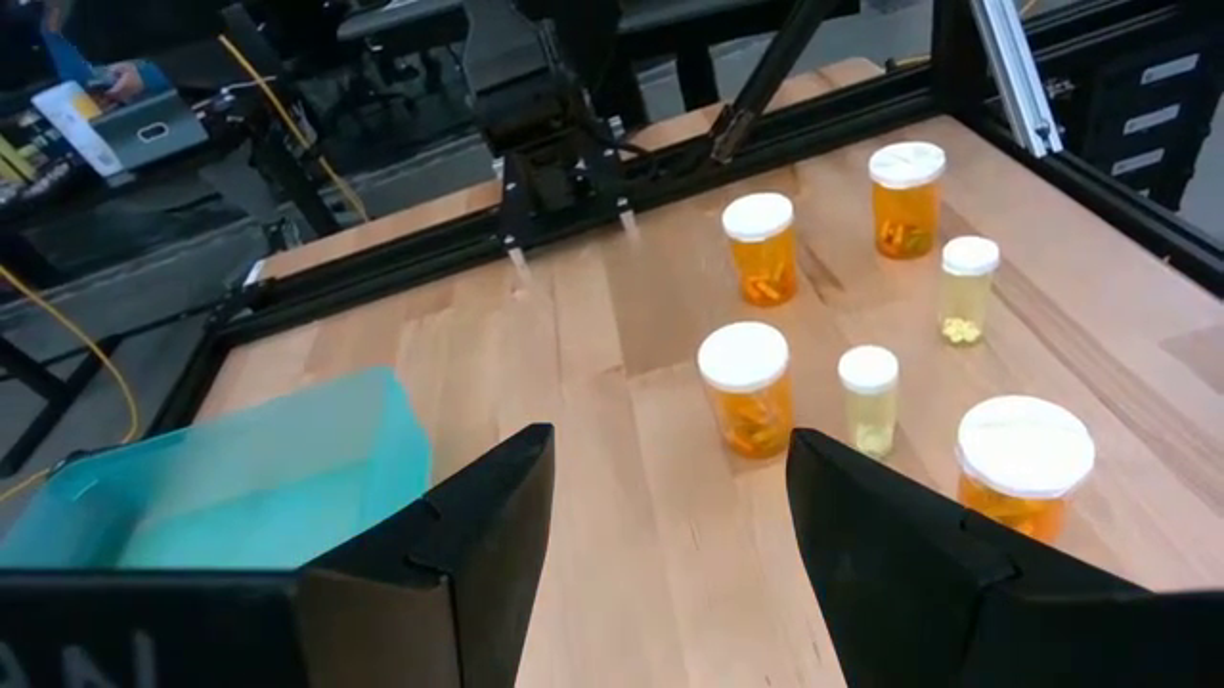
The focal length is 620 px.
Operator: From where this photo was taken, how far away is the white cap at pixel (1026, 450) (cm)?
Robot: roughly 23.6 centimetres
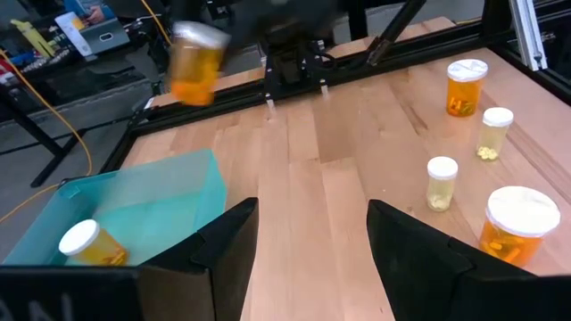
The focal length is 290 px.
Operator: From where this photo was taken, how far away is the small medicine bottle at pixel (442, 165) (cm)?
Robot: roughly 28.2 centimetres
